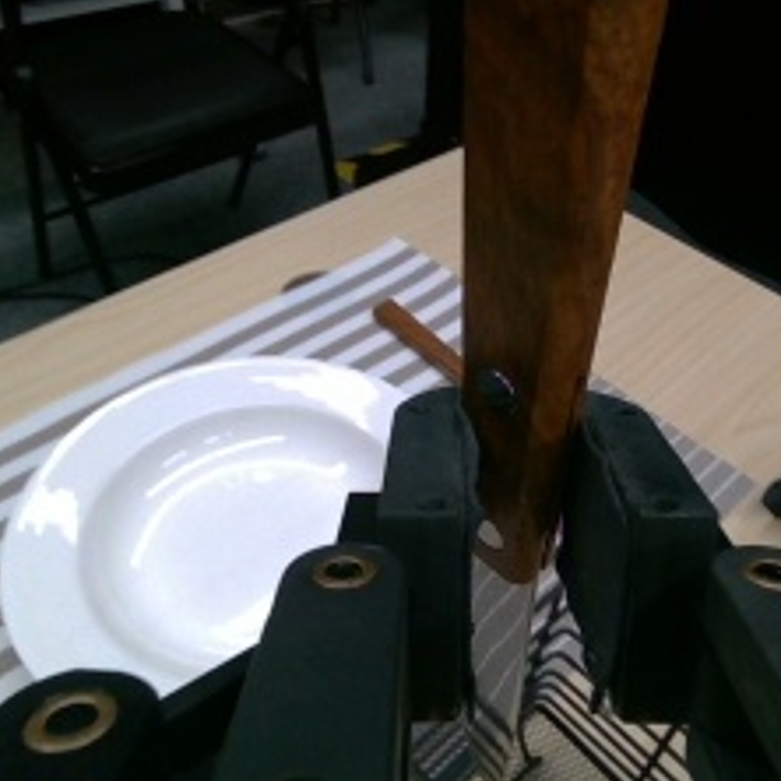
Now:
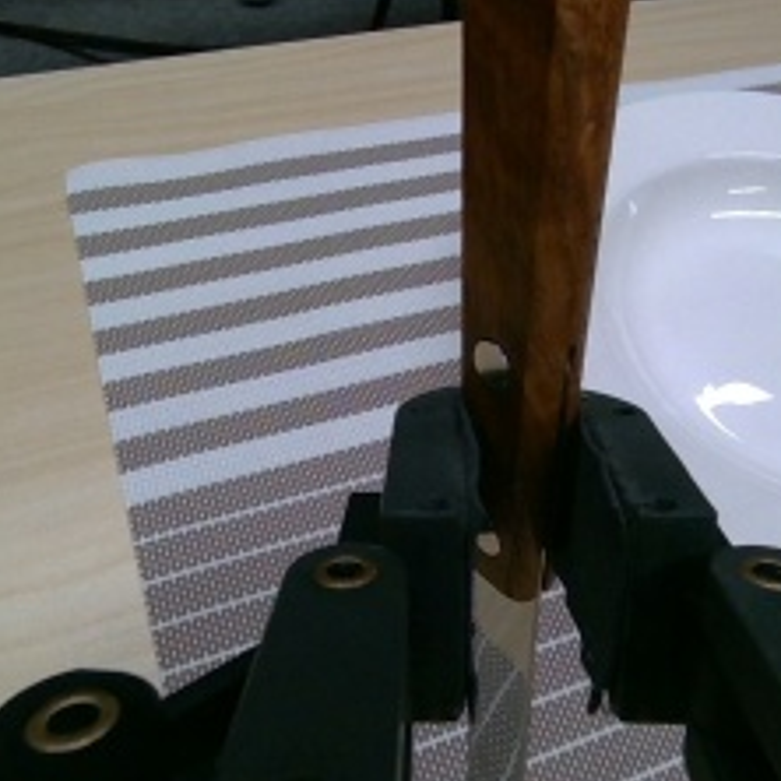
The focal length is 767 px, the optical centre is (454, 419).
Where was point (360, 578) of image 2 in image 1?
on the gripper
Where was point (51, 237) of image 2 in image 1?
out of view
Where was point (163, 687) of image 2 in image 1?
out of view
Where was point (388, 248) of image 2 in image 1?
out of view
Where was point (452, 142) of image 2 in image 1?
out of view
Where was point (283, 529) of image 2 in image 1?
out of view
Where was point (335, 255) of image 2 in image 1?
out of view
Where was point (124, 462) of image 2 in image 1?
out of view
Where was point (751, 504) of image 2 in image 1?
hidden
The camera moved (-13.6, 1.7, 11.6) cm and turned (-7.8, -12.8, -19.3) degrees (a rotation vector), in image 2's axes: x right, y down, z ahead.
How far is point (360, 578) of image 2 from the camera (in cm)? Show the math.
Match in image 1: it moves with the camera, so can't triangulate
Depth ≈ 7.0 cm
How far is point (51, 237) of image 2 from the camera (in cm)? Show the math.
Match in image 1: out of view, so can't triangulate
Depth ≈ 27.2 cm
